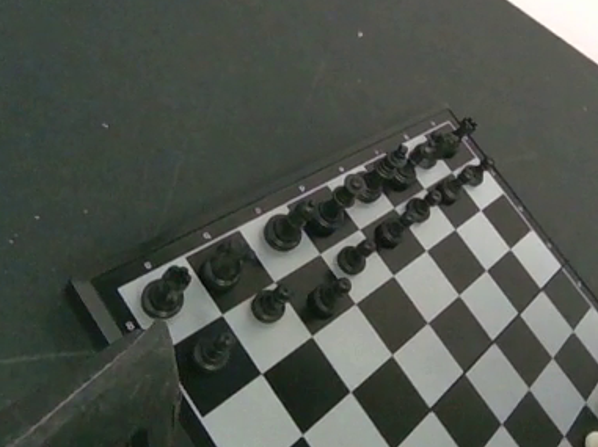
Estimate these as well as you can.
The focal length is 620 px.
Need the left-right offset of the board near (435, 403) wrt the fingertips. Answer in a sentence.

To be in line with the board, the fingertips should slide 20 millimetres to the right.

Up or down from the gripper's aim in the wrist cam: how far to the board? Answer in a sentence.

Measured in the wrist cam image, the board's vertical distance from the end effector's aim line is 176 millimetres down.

